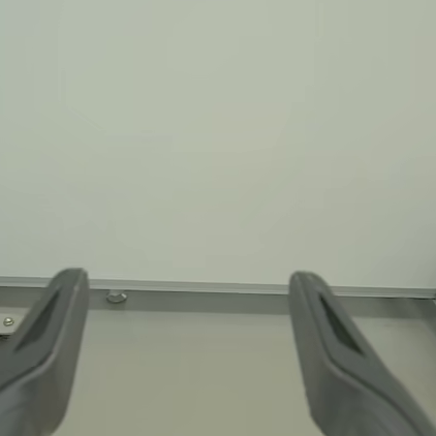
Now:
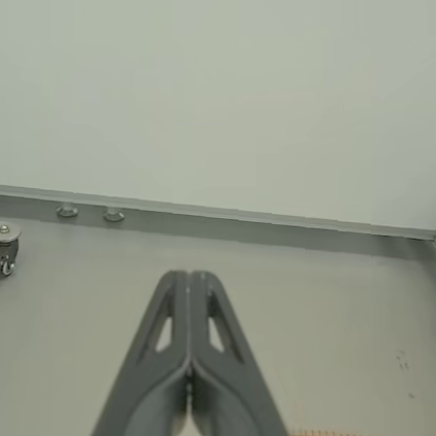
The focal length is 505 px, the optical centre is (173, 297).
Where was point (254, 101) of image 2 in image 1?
[242, 181]
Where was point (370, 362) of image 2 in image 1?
hidden
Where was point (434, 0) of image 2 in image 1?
[403, 76]
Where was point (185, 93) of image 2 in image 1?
[175, 179]
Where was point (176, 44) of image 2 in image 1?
[162, 136]
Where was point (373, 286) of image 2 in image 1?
[379, 348]
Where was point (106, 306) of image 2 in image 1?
[112, 389]
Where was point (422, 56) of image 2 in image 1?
[398, 127]
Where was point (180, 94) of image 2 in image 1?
[170, 180]
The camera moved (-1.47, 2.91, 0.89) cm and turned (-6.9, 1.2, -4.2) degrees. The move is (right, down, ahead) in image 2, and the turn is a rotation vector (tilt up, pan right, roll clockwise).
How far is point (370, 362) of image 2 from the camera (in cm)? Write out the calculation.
In image 1: hidden, so can't triangulate
Depth ≈ 78.3 cm
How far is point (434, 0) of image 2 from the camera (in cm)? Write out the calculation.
In image 1: (403, 76)
Lens distortion: too large to triangulate
Depth ≈ 68.8 cm
